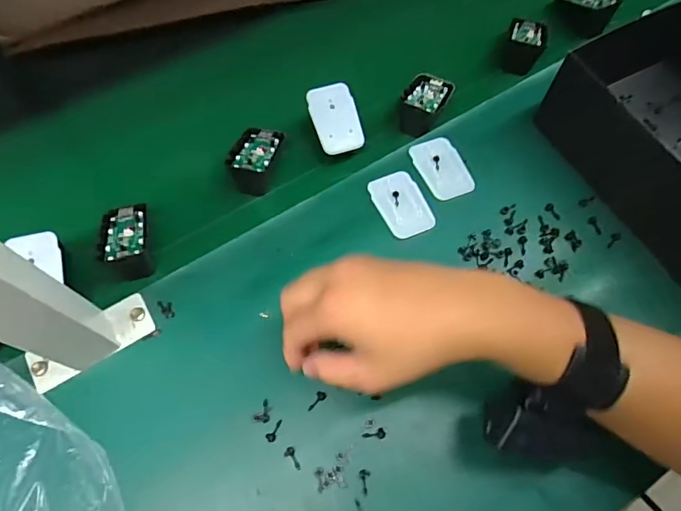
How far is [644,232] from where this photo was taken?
0.440 metres

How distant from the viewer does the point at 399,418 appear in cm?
35.7

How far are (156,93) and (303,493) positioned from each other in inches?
17.86

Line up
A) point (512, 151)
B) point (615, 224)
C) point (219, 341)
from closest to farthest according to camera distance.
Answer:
point (219, 341) → point (615, 224) → point (512, 151)

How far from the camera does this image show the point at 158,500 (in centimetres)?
33.0

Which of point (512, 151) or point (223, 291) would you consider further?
point (512, 151)

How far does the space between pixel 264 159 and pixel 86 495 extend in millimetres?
307

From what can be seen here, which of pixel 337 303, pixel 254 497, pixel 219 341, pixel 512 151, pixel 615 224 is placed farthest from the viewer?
pixel 512 151

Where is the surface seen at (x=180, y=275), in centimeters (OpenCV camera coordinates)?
(-14.4, 1.8, 41.3)

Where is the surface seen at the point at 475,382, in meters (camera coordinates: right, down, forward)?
(0.106, 0.099, 0.360)

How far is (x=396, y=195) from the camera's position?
17.45 inches

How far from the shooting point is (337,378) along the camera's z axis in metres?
0.306

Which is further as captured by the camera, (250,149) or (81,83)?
(81,83)

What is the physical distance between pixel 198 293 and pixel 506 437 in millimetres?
268

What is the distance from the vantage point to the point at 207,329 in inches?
15.15

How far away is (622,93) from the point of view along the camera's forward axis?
513 mm

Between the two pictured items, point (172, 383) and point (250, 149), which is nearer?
point (172, 383)

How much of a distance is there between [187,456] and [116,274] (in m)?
0.172

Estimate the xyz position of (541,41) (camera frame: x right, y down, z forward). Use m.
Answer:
(0.224, -0.239, 0.514)

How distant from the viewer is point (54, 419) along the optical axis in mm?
339

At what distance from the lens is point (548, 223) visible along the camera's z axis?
436mm

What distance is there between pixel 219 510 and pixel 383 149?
0.350 meters

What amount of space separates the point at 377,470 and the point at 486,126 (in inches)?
15.18
